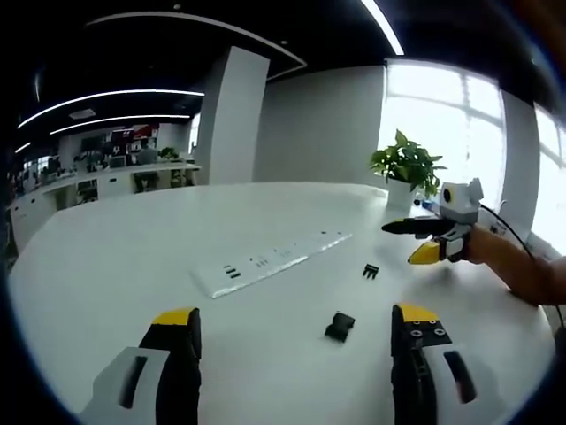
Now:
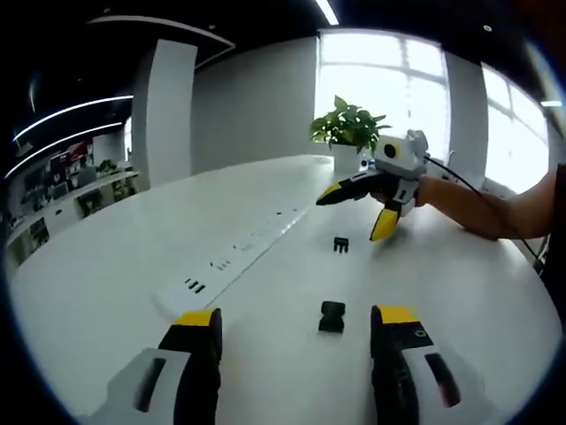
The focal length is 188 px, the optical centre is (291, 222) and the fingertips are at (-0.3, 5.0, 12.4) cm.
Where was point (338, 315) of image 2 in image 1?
[345, 327]
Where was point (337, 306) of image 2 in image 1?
[348, 319]
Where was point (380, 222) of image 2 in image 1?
[421, 249]
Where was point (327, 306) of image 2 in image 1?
[339, 317]
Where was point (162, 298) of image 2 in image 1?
[200, 275]
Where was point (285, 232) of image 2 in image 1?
[325, 249]
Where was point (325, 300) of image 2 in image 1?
[339, 311]
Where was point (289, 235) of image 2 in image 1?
[328, 253]
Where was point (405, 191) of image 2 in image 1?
[455, 232]
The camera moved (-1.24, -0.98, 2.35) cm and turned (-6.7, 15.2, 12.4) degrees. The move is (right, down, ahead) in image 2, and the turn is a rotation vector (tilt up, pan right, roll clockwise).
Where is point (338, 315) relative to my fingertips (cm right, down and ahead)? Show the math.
In image 1: (345, 327)
Lens distortion: too large to triangulate
Estimated depth: about 13.7 cm
Right of the camera: about 3.8 cm
Down from the camera: about 7.6 cm
Offset = (right, down, depth) - fingertips = (3.8, 7.6, 13.7) - (-0.3, 5.0, 12.4) = (4.1, 2.6, 1.3) cm
If I closed now, would that point be between the fingertips? no
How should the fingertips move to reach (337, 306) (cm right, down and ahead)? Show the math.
In image 1: (348, 319)
Lens distortion: too large to triangulate
Estimated depth: about 14.5 cm
Right of the camera: about 3.9 cm
Down from the camera: about 7.1 cm
Offset = (right, down, depth) - fingertips = (3.9, 7.1, 14.5) - (-0.3, 5.0, 12.4) = (4.2, 2.1, 2.1) cm
If I closed now, would that point be between the fingertips? no
